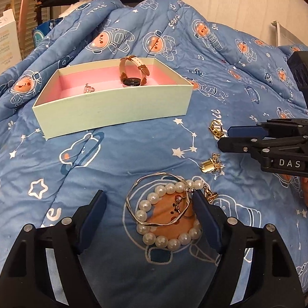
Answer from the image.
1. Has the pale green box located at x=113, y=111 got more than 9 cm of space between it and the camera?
Yes.
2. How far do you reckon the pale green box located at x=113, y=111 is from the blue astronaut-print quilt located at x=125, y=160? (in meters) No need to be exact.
~0.06 m.
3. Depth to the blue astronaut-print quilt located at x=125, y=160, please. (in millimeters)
~141 mm.
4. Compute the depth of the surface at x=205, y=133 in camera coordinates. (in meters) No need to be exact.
~0.18 m.
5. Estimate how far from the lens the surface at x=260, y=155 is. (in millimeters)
~104 mm.
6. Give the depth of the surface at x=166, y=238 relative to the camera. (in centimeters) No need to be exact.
~10 cm.
